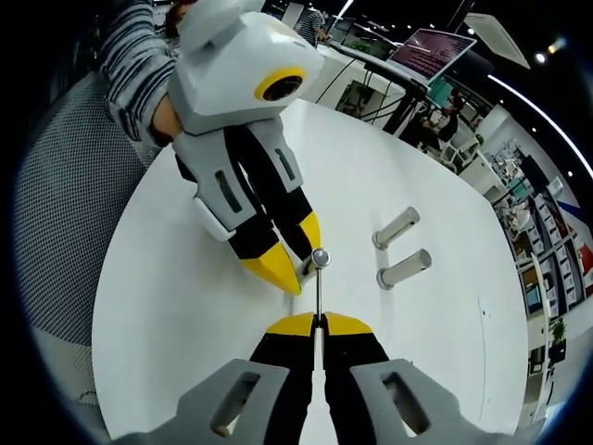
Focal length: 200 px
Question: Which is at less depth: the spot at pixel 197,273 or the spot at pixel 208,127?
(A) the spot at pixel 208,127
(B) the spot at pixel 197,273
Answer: A

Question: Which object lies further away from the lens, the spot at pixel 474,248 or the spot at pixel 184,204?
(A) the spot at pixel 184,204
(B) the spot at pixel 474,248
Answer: B

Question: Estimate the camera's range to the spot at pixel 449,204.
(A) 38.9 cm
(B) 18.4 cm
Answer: A

